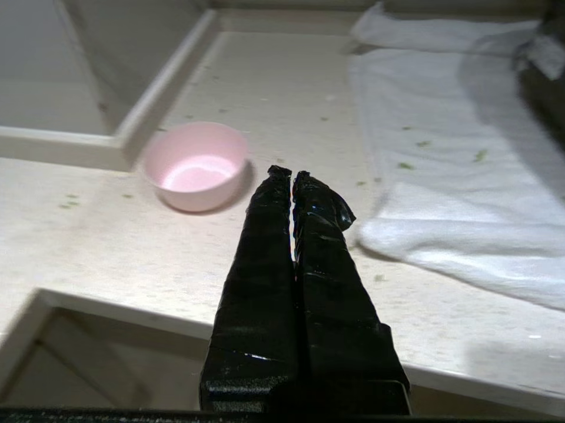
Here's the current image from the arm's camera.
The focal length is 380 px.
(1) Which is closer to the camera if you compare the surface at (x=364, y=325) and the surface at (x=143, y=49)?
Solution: The surface at (x=364, y=325)
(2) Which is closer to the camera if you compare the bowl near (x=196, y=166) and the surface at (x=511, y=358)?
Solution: The surface at (x=511, y=358)
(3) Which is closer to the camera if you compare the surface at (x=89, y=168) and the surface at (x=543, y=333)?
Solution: The surface at (x=543, y=333)
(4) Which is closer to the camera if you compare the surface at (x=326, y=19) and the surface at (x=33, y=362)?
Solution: The surface at (x=33, y=362)
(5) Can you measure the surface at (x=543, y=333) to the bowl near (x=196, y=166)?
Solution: 0.38 metres
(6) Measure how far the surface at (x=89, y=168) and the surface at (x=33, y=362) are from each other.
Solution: 0.23 metres
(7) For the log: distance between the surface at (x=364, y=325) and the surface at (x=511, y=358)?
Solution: 0.30 metres
